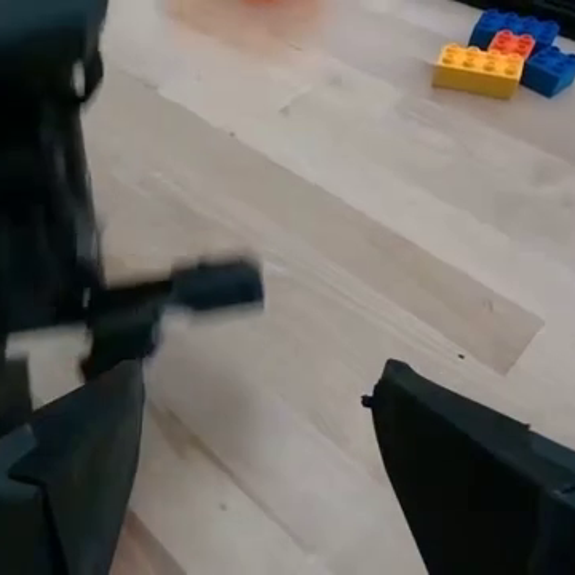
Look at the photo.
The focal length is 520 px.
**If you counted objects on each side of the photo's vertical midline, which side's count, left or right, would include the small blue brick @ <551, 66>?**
right

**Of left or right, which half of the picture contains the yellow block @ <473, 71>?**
right

